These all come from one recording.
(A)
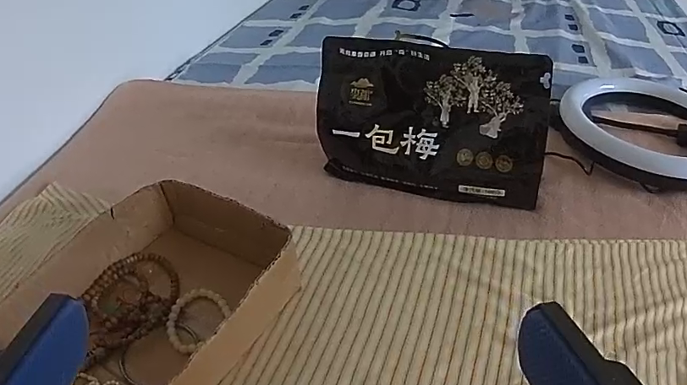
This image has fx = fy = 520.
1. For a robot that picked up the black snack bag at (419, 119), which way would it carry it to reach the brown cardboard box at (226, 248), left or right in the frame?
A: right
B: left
B
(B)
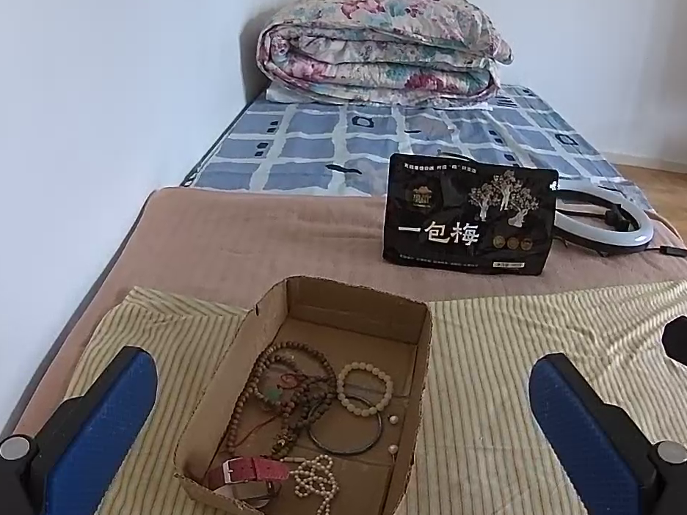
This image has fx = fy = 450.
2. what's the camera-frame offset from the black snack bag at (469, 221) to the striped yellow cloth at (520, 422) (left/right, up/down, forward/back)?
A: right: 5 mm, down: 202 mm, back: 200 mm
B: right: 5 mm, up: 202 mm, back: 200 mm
A
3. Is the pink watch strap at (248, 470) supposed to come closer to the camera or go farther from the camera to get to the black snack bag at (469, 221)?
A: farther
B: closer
A
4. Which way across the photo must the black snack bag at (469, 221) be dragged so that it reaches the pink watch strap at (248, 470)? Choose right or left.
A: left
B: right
A
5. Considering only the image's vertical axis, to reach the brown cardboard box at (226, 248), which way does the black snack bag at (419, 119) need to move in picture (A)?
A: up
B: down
B
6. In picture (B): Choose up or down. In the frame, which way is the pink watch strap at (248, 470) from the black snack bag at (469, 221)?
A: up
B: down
B
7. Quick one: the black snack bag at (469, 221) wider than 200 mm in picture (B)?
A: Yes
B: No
B
